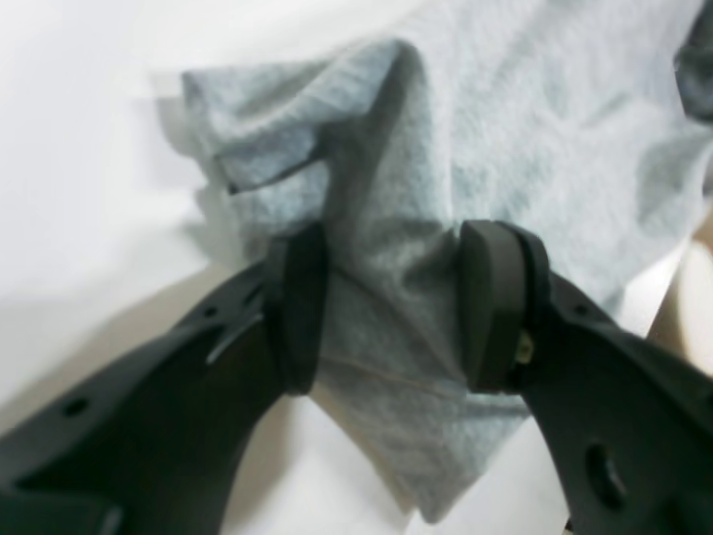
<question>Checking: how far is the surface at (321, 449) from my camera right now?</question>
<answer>about 12.9 cm</answer>
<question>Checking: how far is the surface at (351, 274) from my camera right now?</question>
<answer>about 11.5 cm</answer>
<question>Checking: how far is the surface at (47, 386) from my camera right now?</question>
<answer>about 9.6 cm</answer>
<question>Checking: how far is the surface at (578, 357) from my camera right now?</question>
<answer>about 7.1 cm</answer>
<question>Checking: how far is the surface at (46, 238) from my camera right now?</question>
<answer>about 9.8 cm</answer>
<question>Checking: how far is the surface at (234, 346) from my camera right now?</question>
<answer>about 7.8 cm</answer>
